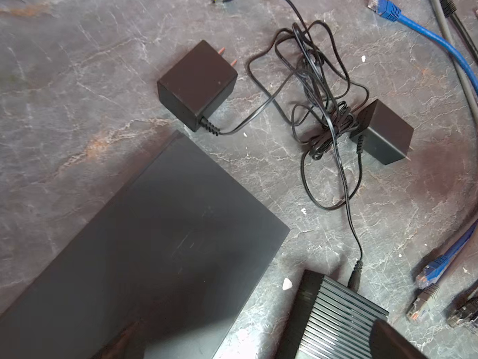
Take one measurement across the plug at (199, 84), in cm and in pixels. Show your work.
True size ≈ 5.4 cm
Opposite edges: (172, 113), (224, 60)
Apparent size = √((224 - 172)² + (113 - 60)²) = 74 px
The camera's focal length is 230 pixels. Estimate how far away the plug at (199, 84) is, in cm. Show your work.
Depth = focal length · true size / apparent size = 230 · 5.4 / 74 = 16.8 cm
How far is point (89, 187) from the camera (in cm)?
15.5
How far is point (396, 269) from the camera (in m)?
0.227
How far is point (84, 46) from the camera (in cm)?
16.7
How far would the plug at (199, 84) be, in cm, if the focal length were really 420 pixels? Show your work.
Depth = focal length · true size / apparent size = 420 · 5.4 / 74 = 30.6 cm
